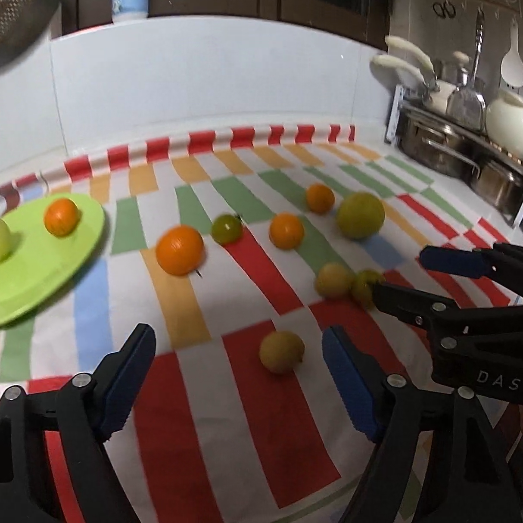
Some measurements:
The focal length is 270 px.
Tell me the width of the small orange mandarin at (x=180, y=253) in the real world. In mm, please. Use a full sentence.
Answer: Width-wise, the small orange mandarin at (x=180, y=253) comes in at 39 millimetres.
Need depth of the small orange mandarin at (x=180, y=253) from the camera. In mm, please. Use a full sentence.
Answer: The distance between the lens and the small orange mandarin at (x=180, y=253) is 196 millimetres.
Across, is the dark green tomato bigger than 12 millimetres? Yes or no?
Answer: yes
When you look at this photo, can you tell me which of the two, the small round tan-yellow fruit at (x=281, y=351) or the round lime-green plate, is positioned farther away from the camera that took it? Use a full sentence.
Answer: Between the small round tan-yellow fruit at (x=281, y=351) and the round lime-green plate, the one lying at greater depth is the round lime-green plate.
